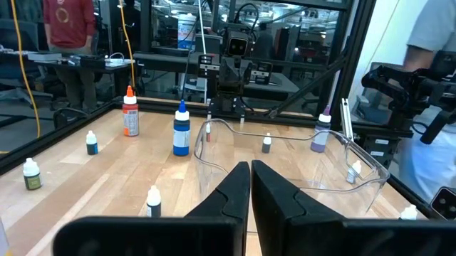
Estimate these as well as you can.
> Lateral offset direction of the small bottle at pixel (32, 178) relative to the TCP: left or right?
left
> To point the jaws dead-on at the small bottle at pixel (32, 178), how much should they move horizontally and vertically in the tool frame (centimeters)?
31.4 left, 13.4 down
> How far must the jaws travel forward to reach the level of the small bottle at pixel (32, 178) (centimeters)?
20.5
